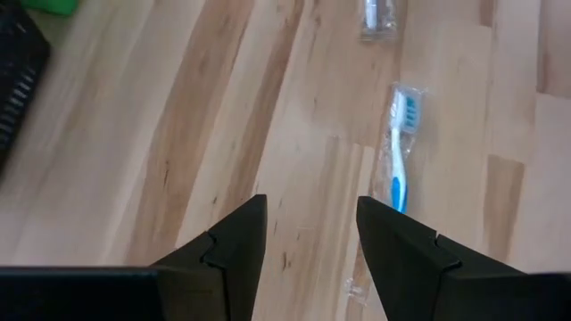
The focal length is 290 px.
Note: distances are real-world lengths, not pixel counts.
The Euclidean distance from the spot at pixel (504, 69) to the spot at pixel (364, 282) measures 227 mm.
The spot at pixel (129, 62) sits 243 mm from the camera.
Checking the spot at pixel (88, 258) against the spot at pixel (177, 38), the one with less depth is the spot at pixel (88, 258).
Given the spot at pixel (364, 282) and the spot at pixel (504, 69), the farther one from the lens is the spot at pixel (504, 69).
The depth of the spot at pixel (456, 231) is 223 mm.
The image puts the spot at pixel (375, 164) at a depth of 232 mm.
